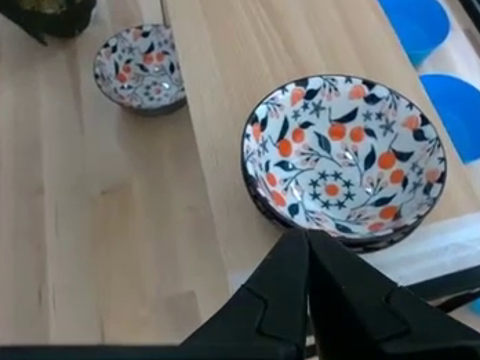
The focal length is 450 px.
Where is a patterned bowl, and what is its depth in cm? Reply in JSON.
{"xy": [345, 166], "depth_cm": 30.8}
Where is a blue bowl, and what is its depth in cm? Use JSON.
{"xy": [415, 13], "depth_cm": 59.2}
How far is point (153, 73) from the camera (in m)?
0.532
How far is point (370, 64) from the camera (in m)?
0.381
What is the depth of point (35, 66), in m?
0.542
